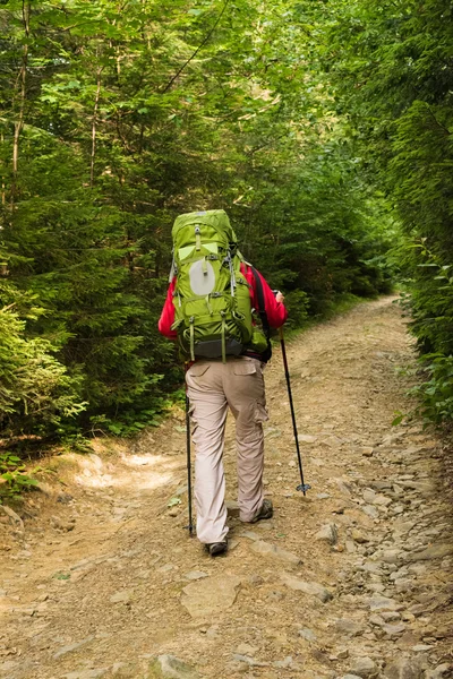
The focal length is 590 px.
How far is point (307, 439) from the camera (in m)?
7.203
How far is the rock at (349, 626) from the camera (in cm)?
351.6
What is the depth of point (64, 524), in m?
5.859
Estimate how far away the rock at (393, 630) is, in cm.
348.0
